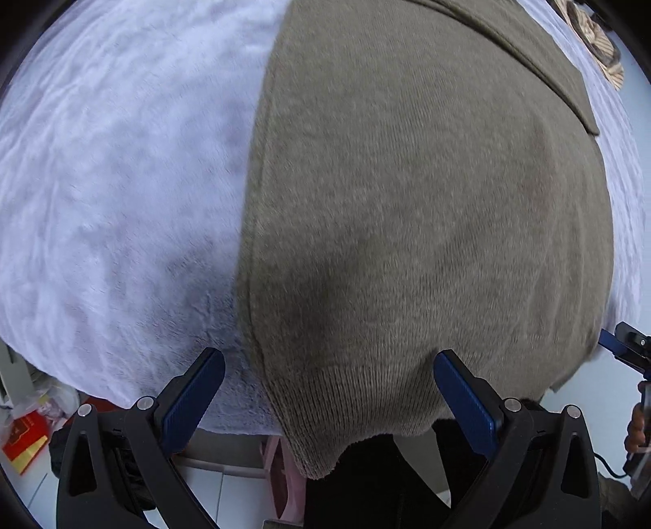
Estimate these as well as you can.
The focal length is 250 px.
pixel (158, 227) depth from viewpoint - 4.1 inches
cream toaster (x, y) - Cream toaster not found
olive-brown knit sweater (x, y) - (407, 204)
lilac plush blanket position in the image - (122, 183)
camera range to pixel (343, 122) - 4.4 inches
